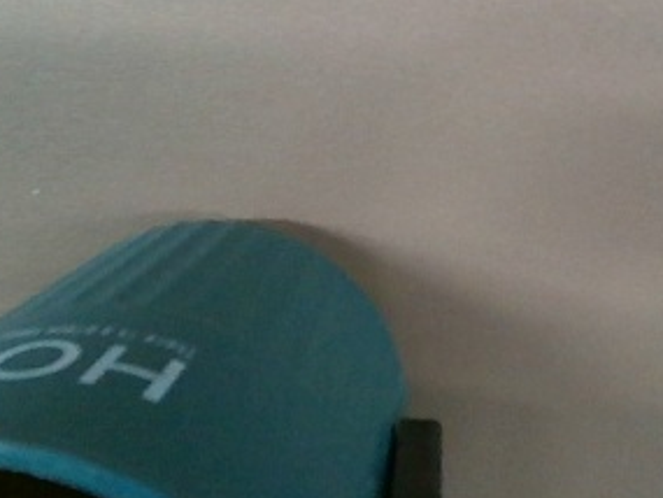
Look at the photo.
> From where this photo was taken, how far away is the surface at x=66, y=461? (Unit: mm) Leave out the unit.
96
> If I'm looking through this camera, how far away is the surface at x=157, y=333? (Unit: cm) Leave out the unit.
12.5
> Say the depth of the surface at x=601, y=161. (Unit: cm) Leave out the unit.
17.1
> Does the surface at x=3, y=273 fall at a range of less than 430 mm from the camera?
yep
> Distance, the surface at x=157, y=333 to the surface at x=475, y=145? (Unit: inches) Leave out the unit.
3.1
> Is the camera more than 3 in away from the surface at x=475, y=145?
yep
